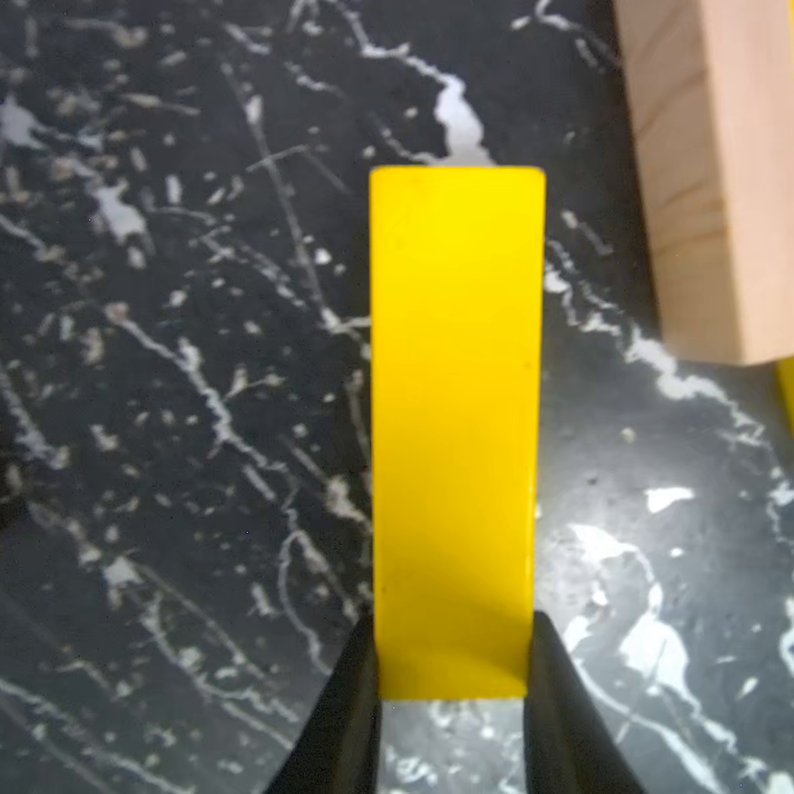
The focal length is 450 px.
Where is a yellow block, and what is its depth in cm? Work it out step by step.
Position in the image: (458, 221)
Opposite edges: (373, 432), (537, 434)
Apparent size = sqrt((537 - 373)^2 + (434 - 432)^2) = 164 px
Real size: about 2.7 cm
Distance from the camera = focal length * real size / apparent size = 450 * 2.7 / 164 = 7.4 cm
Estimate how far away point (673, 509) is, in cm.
10.0
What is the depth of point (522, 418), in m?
0.074
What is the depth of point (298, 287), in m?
0.087
